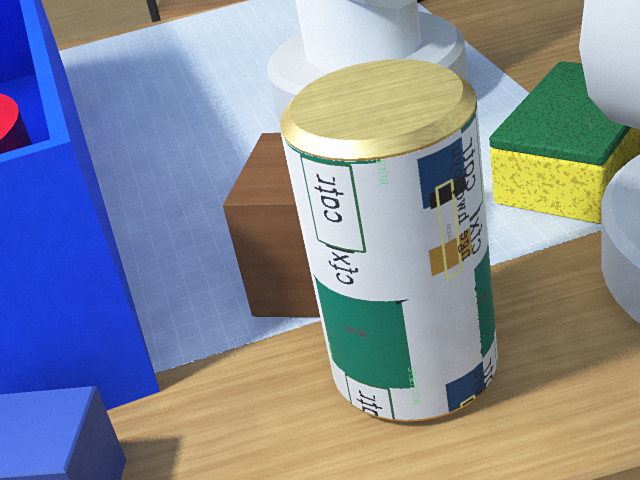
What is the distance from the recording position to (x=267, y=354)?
15.93 inches

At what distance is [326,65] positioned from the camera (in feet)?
1.795

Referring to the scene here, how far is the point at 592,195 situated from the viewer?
0.432 meters

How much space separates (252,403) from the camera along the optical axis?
1.251 ft

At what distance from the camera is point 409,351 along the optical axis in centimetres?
33.3

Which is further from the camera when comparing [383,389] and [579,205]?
[579,205]

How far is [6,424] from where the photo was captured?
33.4 cm

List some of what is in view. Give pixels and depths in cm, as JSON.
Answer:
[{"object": "can", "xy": [396, 234], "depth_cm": 30.5}]

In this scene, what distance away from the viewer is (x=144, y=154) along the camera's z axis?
0.577 meters

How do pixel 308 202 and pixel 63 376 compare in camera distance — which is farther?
pixel 63 376

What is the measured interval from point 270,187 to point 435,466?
13.4 cm

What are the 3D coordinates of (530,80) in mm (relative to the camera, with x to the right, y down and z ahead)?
(127, -97, 573)

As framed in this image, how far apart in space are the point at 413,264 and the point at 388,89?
59 millimetres

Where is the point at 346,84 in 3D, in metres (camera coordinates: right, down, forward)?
(0.009, -0.053, 0.326)

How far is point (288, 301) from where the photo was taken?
1.366ft

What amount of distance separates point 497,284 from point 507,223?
4.7 centimetres

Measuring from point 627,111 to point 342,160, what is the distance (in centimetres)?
12.9

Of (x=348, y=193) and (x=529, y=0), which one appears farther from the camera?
(x=529, y=0)
